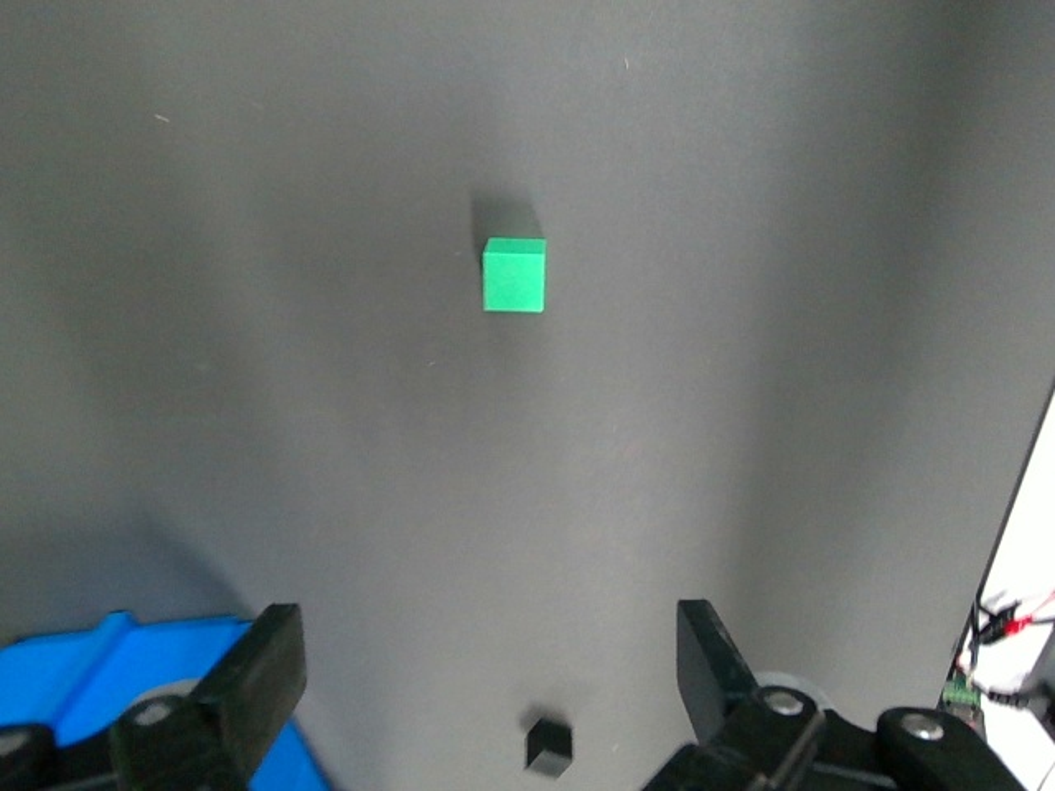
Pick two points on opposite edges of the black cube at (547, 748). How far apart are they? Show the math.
True size ≈ 4.1 cm
Edge pixels: (528, 748), (571, 748)
Apparent size = 571 - 528 = 43 px
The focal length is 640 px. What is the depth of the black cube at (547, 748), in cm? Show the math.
Distance from the camera = focal length × true size / apparent size = 640 × 4.1 / 43 = 61.0 cm
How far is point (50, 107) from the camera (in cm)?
36.3
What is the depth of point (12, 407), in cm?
46.1
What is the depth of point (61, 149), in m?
0.373
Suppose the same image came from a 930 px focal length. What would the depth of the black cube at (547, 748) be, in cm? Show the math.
Distance from the camera = focal length × true size / apparent size = 930 × 4.1 / 43 = 88.7 cm
